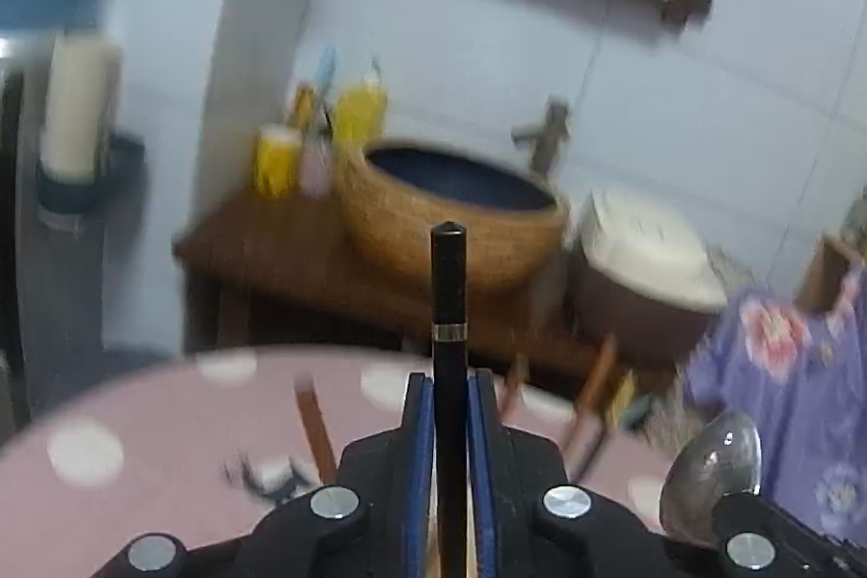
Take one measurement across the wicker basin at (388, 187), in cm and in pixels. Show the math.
Physical size ≈ 35.1 cm
Opposite edges: (337, 184), (553, 251)
Size in the image = √((553 - 337)² + (251 - 184)²) = 226 px
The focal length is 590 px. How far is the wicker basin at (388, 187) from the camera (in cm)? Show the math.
Depth = focal length × physical size / size in the image = 590 × 35.1 / 226 = 91.6 cm
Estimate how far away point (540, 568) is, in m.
0.071
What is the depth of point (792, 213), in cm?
123.1
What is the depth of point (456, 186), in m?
1.114
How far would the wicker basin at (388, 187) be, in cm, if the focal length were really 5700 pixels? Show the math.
Depth = focal length × physical size / size in the image = 5700 × 35.1 / 226 = 885.3 cm
